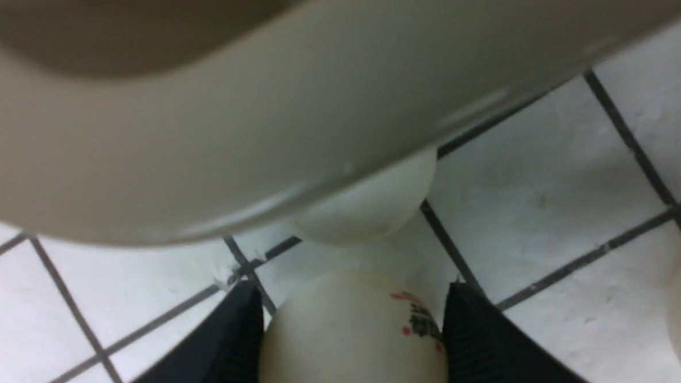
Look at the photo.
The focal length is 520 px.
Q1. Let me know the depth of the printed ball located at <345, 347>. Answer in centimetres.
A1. Approx. 9.1 centimetres.

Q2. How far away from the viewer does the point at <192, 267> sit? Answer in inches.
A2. Approx. 5.1 inches.

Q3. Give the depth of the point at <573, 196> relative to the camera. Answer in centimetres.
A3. Approx. 11.8 centimetres.

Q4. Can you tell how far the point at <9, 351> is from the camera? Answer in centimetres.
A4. Approx. 13.6 centimetres.

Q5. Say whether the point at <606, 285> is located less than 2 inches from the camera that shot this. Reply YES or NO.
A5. NO.

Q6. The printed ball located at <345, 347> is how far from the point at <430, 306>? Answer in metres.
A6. Approx. 0.036 metres.

